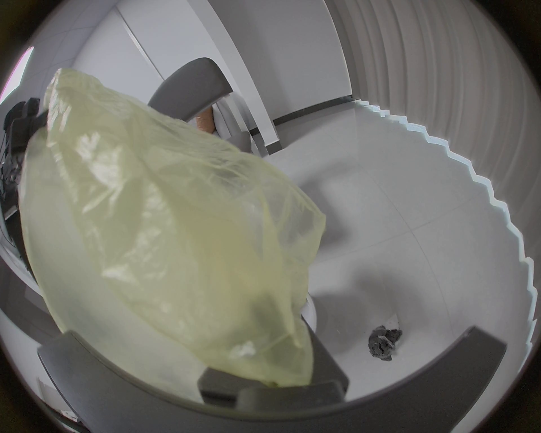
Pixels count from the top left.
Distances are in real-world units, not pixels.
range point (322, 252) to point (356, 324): 11.8 inches
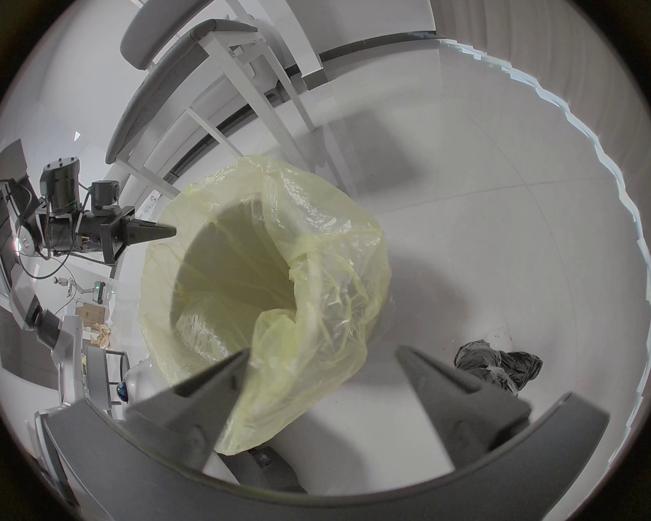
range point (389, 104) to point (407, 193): 17.9 inches
